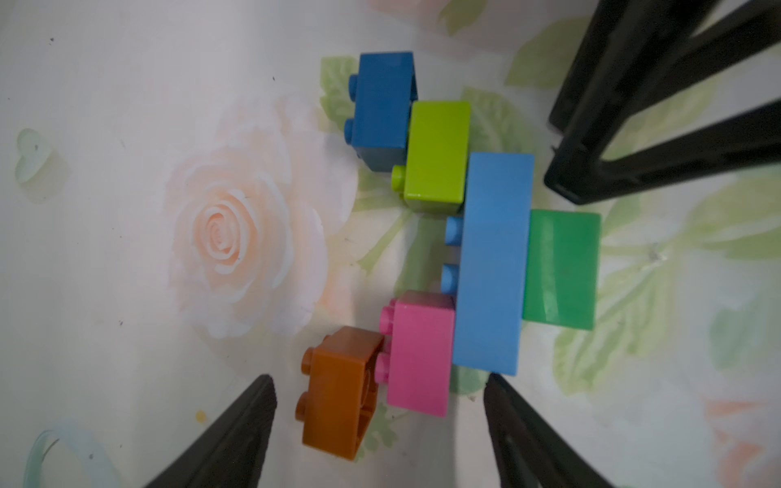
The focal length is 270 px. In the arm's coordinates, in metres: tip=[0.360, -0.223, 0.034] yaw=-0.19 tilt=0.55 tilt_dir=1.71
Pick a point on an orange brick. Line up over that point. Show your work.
Orange brick: at (338, 392)
Spot straight below the gripper: (382, 390)
Error right in the image ≈ -0.016 m
Error up in the image ≈ -0.001 m
Image right, in the arm's axes = (cos(yaw), sin(yaw)) = (cos(-0.19), sin(-0.19)) = (0.982, -0.189)
Image up, in the arm's axes = (-sin(yaw), cos(yaw)) = (0.189, 0.982)
Move = error right · image right + error up · image up = -0.016 · (0.982, -0.189) + (-0.001) · (0.189, 0.982) = (-0.016, 0.002) m
Goal = tip + move = (0.360, -0.223) + (-0.016, 0.002) = (0.344, -0.221) m
Distance to move = √((-0.016)² + 0.002²) = 0.016 m
Lined up to begin with (within 0.02 m)? 0.016 < 0.02, so yes
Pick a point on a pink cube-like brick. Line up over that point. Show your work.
Pink cube-like brick: at (418, 351)
Spot straight below the gripper: (382, 390)
Error right in the image ≈ 0.012 m
Error up in the image ≈ 0.015 m
Image right, in the arm's axes = (cos(yaw), sin(yaw)) = (cos(-0.19), sin(-0.19)) = (0.982, -0.189)
Image up, in the arm's axes = (-sin(yaw), cos(yaw)) = (0.189, 0.982)
Move = error right · image right + error up · image up = 0.012 · (0.982, -0.189) + 0.015 · (0.189, 0.982) = (0.015, 0.012) m
Goal = tip + move = (0.360, -0.223) + (0.015, 0.012) = (0.375, -0.211) m
Distance to move = √(0.015² + 0.012²) = 0.019 m
Lined up to begin with (within 0.02 m)? 0.019 < 0.02, so yes
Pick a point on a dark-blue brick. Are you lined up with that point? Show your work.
Dark-blue brick: at (382, 106)
Spot straight below the gripper: (382, 390)
Error right in the image ≈ 0.001 m
Error up in the image ≈ 0.095 m
Image right, in the arm's axes = (cos(yaw), sin(yaw)) = (cos(-0.19), sin(-0.19)) = (0.982, -0.189)
Image up, in the arm's axes = (-sin(yaw), cos(yaw)) = (0.189, 0.982)
Move = error right · image right + error up · image up = 0.001 · (0.982, -0.189) + 0.095 · (0.189, 0.982) = (0.019, 0.093) m
Goal = tip + move = (0.360, -0.223) + (0.019, 0.093) = (0.379, -0.130) m
Distance to move = √(0.019² + 0.093²) = 0.095 m
Lined up (within 0.02 m)? 0.095 ≥ 0.02, so no
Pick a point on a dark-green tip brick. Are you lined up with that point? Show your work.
Dark-green tip brick: at (559, 269)
Spot straight below the gripper: (382, 390)
Error right in the image ≈ 0.056 m
Error up in the image ≈ 0.040 m
Image right, in the arm's axes = (cos(yaw), sin(yaw)) = (cos(-0.19), sin(-0.19)) = (0.982, -0.189)
Image up, in the arm's axes = (-sin(yaw), cos(yaw)) = (0.189, 0.982)
Move = error right · image right + error up · image up = 0.056 · (0.982, -0.189) + 0.040 · (0.189, 0.982) = (0.063, 0.029) m
Goal = tip + move = (0.360, -0.223) + (0.063, 0.029) = (0.423, -0.194) m
Distance to move = √(0.063² + 0.029²) = 0.069 m
Lined up (within 0.02 m)? 0.069 ≥ 0.02, so no
